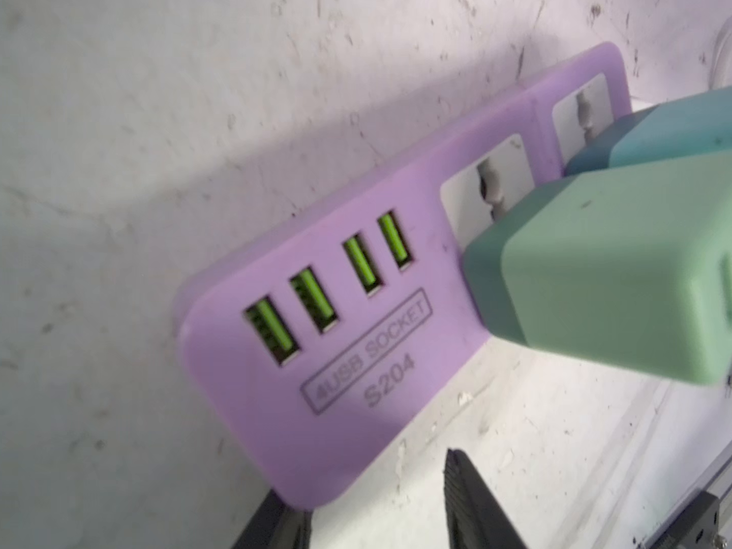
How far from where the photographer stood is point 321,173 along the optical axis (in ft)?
0.32

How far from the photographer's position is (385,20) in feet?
0.34

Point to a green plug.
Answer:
(617,270)

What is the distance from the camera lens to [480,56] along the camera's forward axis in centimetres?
12.2

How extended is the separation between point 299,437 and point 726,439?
43.7 centimetres

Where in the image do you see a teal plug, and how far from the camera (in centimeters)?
[728,113], 8.3 centimeters

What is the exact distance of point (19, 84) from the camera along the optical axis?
0.07 m

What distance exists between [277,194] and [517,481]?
15.2 centimetres

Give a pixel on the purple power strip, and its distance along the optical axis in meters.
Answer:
(327, 355), 0.070 meters

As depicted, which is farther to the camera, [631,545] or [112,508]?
[631,545]

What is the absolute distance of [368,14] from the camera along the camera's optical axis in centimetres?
10.0

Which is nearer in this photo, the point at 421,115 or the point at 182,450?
the point at 182,450

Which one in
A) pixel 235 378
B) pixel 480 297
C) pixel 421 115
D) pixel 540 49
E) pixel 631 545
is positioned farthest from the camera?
pixel 631 545

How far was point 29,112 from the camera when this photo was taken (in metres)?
0.07

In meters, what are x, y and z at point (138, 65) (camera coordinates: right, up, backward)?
(-0.049, 0.042, -0.076)

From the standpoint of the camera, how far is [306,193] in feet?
0.31

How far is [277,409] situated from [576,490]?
7.40 inches

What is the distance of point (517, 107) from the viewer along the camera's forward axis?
0.297ft

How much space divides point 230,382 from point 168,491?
0.05 m

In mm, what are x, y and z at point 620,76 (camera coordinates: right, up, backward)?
(88, 64, -114)
